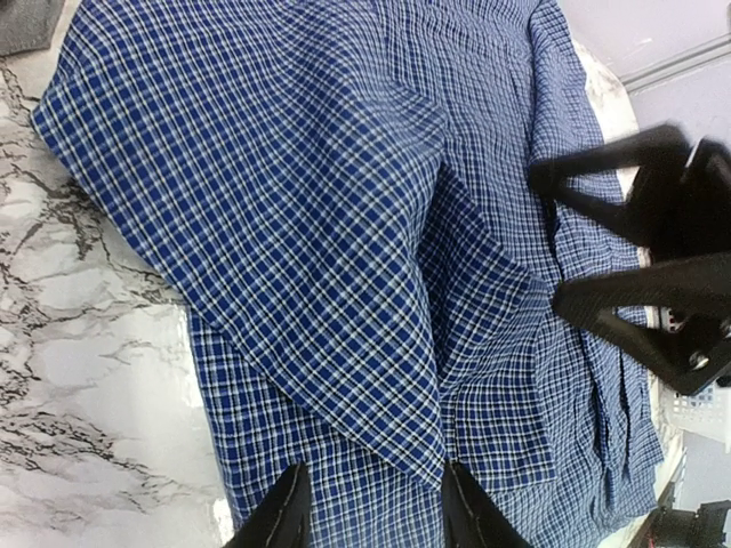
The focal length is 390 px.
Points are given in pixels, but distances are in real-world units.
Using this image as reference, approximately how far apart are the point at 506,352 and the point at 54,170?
8.64 inches

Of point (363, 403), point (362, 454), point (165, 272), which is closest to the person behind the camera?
point (165, 272)

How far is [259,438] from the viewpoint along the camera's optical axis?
0.429ft

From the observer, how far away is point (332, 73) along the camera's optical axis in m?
0.14

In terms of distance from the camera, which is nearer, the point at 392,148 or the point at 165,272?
the point at 165,272

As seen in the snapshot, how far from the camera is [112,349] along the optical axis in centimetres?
11.2

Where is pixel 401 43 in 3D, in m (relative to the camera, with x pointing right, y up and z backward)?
(0.018, 0.146, -0.206)

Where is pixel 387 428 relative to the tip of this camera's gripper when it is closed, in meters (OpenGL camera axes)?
(0.005, -0.002, -0.043)

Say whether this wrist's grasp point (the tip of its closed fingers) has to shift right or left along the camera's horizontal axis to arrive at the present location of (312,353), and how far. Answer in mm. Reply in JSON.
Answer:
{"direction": "left", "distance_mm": 23}

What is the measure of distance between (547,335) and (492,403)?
8.0 centimetres

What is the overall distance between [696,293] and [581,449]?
0.707 feet

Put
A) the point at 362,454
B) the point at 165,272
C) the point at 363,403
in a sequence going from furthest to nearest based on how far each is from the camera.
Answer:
the point at 362,454 → the point at 363,403 → the point at 165,272

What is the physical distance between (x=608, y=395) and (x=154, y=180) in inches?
13.26

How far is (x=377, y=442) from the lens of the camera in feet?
0.45

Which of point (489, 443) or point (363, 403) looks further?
point (489, 443)

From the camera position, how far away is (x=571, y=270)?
0.870ft

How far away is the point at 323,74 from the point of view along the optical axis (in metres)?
0.15

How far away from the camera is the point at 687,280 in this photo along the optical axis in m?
0.10

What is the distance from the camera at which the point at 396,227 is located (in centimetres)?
13.5

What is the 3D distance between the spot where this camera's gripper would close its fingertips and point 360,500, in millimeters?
74

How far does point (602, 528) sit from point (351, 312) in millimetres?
322

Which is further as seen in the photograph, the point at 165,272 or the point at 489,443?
the point at 489,443

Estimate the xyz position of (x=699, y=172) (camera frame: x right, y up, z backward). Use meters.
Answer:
(0.159, 0.053, -0.135)

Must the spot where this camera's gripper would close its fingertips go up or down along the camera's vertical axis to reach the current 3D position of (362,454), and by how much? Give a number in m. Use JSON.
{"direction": "down", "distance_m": 0.023}

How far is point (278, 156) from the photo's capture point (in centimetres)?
14.6

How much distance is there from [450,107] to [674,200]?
0.14 metres

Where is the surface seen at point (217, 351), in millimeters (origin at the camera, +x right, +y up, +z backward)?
(-55, -24, -127)
